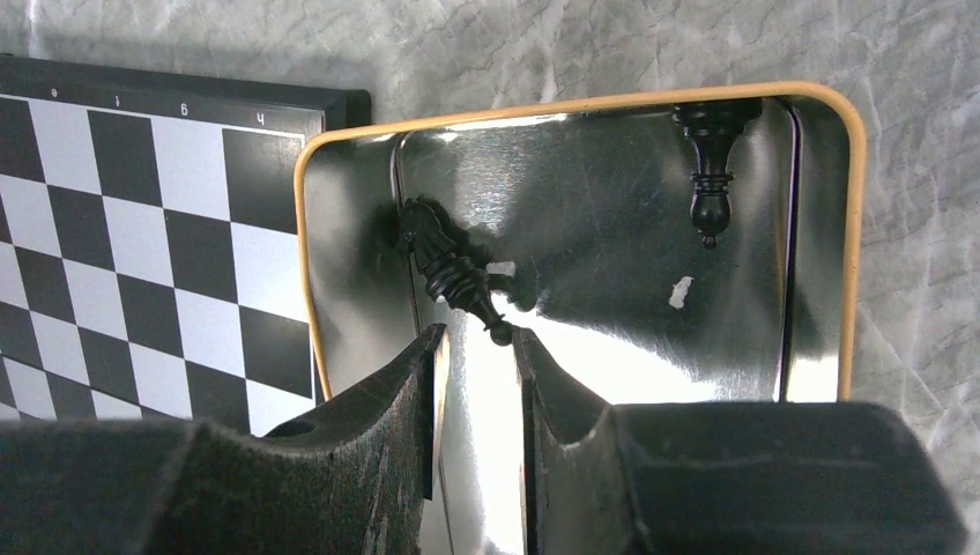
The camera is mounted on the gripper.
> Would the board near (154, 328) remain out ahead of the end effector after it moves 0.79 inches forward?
yep
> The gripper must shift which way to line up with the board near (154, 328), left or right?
left
